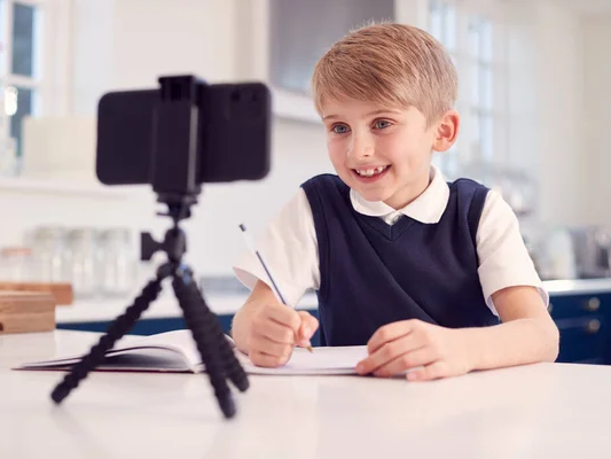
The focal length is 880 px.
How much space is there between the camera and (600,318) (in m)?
4.36

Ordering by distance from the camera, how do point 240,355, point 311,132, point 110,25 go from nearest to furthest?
point 240,355 → point 110,25 → point 311,132

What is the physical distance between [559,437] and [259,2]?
116 inches

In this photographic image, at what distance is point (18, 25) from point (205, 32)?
0.68 m

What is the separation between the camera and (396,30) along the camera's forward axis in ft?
4.13

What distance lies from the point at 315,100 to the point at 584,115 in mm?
4971

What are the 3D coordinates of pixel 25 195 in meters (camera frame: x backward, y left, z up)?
(-2.66, 0.85, 0.10)

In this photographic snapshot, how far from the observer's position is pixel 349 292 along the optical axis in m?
1.37

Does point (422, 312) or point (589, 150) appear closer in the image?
point (422, 312)

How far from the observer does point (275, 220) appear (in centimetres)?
141

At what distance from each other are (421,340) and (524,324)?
27 cm

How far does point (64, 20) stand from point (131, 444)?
270 cm

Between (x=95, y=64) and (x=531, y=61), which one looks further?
(x=531, y=61)

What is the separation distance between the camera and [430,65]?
1250 mm

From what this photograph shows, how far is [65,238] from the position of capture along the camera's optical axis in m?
2.68

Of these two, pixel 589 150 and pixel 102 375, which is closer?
pixel 102 375

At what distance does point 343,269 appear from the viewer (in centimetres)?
137

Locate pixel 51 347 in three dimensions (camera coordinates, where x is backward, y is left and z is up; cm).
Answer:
(-118, 34, -16)

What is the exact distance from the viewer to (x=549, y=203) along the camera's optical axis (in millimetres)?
5558

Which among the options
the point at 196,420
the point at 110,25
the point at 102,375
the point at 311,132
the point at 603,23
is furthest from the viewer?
the point at 603,23

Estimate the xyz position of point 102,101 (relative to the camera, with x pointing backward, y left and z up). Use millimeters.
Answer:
(-677, 156, 99)

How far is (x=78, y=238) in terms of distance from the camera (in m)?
2.66

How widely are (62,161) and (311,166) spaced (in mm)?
1275
